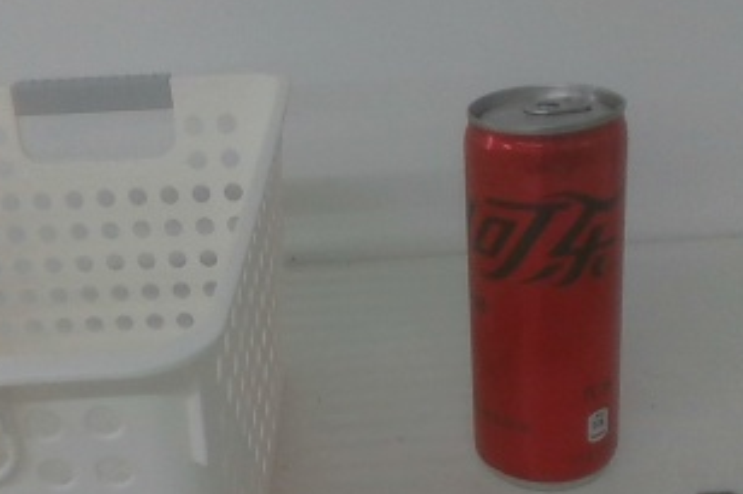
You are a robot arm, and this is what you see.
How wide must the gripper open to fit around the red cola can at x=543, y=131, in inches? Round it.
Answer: ~2 inches
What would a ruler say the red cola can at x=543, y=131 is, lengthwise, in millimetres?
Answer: ~151 millimetres
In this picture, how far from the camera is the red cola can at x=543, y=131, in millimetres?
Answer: ~357 millimetres
